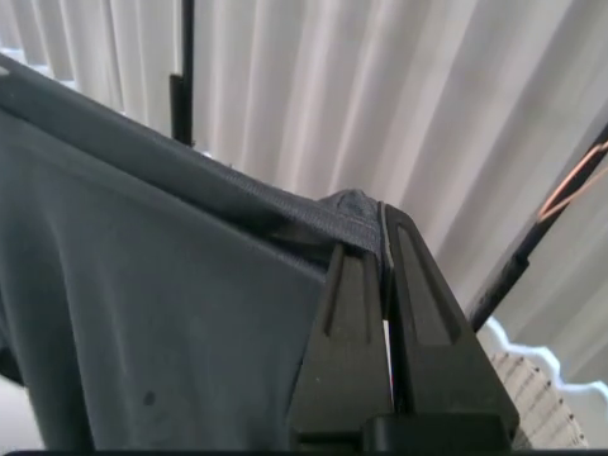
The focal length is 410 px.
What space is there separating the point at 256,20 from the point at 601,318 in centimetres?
148.2

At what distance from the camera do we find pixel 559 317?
1263 mm

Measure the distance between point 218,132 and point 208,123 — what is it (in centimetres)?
6.9

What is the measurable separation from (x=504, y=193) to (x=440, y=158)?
0.733ft

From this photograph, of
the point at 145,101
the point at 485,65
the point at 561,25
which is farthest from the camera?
the point at 145,101

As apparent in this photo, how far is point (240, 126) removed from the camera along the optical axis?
1.713m

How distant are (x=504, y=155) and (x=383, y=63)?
451 mm

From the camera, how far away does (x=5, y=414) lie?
1012mm

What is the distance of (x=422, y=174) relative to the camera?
51.68 inches

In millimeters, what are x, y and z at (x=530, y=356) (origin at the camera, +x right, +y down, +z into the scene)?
(804, 458, 1373)

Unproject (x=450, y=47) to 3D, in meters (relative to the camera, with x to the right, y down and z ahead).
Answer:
(0.404, -0.498, 1.087)

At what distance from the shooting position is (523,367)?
83.5cm

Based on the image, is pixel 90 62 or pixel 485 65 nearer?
pixel 485 65

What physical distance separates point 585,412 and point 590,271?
50.9 cm

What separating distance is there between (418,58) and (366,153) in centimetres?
35.8

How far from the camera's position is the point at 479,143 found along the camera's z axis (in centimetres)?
115.4

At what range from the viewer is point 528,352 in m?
1.380

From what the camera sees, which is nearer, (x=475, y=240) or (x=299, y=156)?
(x=475, y=240)

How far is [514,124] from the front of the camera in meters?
1.063

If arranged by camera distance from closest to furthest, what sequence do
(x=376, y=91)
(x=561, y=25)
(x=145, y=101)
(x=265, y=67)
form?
1. (x=561, y=25)
2. (x=376, y=91)
3. (x=265, y=67)
4. (x=145, y=101)

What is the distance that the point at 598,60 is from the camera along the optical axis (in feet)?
2.970

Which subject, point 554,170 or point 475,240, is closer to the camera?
point 554,170

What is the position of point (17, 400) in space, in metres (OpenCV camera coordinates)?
(-0.687, 0.417, 1.037)
